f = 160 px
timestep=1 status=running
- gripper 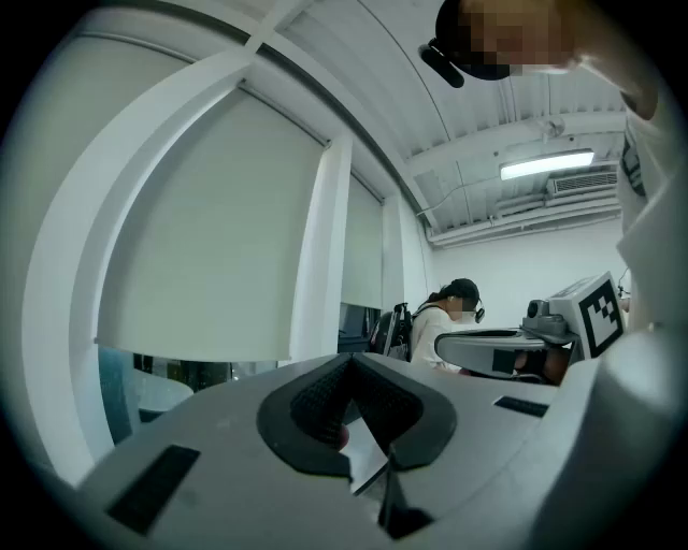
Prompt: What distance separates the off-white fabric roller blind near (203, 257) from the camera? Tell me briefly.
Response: Somewhere near 494 mm.

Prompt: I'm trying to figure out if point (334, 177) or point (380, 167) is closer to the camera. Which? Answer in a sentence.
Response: It's point (334, 177).

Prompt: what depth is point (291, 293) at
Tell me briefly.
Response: Roughly 762 mm.

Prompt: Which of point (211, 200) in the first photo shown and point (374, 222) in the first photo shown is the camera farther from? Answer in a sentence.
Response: My answer is point (374, 222) in the first photo shown.

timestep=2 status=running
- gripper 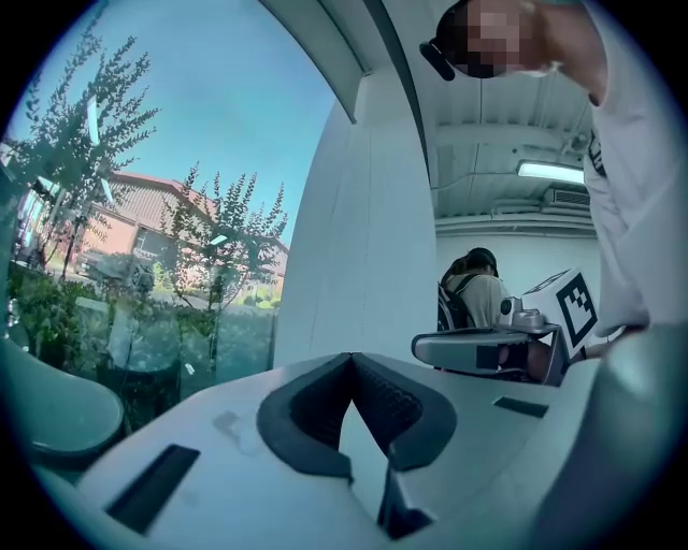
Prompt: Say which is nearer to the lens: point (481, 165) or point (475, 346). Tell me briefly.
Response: Going with point (475, 346).

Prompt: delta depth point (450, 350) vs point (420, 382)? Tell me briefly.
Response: Roughly 62 mm farther from the camera.

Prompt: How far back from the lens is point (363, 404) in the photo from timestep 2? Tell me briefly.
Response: Around 83 mm.

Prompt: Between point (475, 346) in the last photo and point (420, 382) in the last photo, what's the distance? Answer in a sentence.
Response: The distance is about 89 mm.

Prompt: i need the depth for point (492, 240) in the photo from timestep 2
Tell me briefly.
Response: Approximately 1946 mm.

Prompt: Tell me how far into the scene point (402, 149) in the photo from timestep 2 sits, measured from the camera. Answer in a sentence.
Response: I'd estimate 340 mm.

